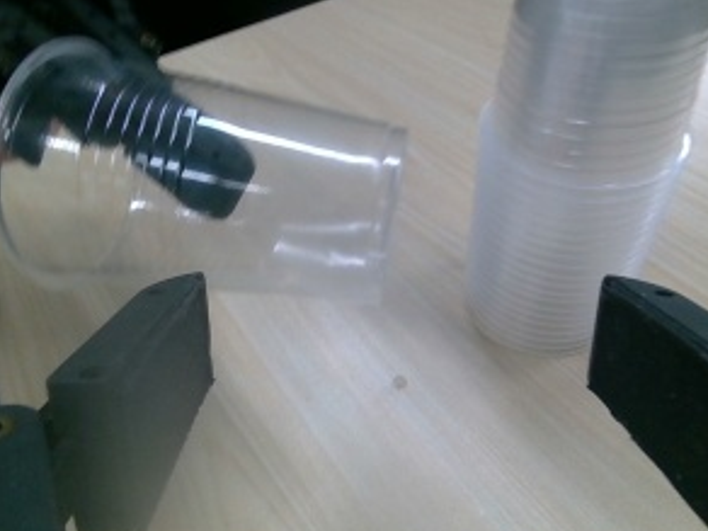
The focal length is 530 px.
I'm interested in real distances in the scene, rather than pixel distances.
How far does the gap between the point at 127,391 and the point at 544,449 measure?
17.8 cm

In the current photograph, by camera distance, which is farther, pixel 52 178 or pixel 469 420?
pixel 469 420

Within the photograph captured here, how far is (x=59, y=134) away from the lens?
130mm

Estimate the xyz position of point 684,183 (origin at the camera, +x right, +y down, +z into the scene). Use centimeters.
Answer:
(18.9, -4.7, 30.0)

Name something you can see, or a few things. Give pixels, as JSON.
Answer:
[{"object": "cup", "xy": [313, 209]}]

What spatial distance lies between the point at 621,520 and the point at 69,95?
21.6 centimetres

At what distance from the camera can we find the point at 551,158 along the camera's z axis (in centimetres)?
16.7

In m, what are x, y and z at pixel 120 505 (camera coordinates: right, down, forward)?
(-0.030, 0.031, 0.068)

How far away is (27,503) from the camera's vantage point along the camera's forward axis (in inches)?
1.96

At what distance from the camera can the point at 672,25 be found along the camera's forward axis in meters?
0.139

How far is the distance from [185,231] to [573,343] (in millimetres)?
166

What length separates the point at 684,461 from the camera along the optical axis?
7.7cm

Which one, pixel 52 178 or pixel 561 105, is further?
pixel 561 105

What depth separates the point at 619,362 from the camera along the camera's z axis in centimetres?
9.2

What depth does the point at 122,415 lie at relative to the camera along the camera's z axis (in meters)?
0.065

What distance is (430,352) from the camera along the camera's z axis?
0.776 feet

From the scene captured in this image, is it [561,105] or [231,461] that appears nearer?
[561,105]

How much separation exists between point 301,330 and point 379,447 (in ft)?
0.227
